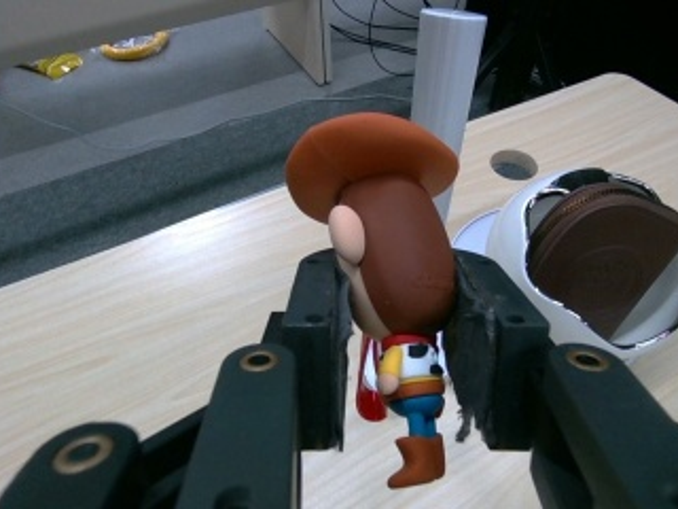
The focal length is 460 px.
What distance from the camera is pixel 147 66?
202.8 centimetres

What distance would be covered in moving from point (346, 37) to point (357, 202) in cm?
226.5

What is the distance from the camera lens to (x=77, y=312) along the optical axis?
0.390m

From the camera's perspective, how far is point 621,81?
1.865ft

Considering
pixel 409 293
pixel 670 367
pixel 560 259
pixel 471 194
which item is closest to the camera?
pixel 409 293

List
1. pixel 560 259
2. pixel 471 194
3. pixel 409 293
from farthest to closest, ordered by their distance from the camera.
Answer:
1. pixel 471 194
2. pixel 560 259
3. pixel 409 293

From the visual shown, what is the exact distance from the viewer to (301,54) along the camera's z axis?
6.391ft

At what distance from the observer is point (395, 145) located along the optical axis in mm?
94

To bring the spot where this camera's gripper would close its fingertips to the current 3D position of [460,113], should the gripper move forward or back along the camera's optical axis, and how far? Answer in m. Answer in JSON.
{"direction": "forward", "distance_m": 0.038}

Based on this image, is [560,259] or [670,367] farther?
[670,367]

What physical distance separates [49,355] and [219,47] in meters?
2.055

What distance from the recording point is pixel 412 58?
1.996m

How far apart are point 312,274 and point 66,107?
83.96 inches

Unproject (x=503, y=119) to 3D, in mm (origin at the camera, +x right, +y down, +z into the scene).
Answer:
(194, -159, 534)

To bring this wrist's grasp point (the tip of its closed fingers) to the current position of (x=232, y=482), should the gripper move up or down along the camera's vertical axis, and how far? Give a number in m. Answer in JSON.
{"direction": "down", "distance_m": 0.017}

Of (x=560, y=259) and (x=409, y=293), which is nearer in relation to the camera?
(x=409, y=293)

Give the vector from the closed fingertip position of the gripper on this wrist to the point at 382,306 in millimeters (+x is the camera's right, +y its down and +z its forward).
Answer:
(-6, 3, -24)

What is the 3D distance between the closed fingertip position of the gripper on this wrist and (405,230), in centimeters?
2.4

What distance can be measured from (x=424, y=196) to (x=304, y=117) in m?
1.737

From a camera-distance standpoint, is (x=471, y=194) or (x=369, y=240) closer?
(x=369, y=240)

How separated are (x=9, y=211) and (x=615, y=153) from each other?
1665mm

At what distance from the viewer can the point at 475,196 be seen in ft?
1.492

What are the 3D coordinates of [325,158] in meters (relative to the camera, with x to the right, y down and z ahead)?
(-0.003, -0.020, 0.095)

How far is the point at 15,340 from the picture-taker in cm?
37.7

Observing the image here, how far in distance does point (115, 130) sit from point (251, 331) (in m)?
1.645

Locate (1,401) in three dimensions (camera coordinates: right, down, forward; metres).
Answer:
(-0.247, 0.108, 0.345)

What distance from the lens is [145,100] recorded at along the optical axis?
6.097 ft
